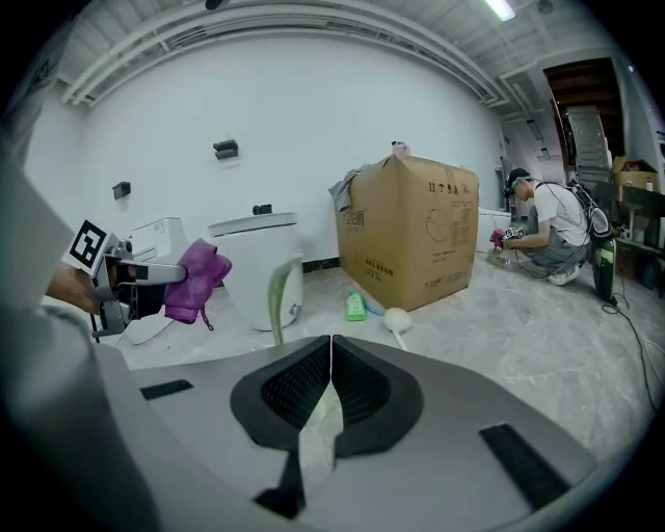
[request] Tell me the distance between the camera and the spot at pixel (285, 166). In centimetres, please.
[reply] 104.5 centimetres
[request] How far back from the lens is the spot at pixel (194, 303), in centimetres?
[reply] 18.4 centimetres
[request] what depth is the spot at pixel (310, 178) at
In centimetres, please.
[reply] 111.3 centimetres
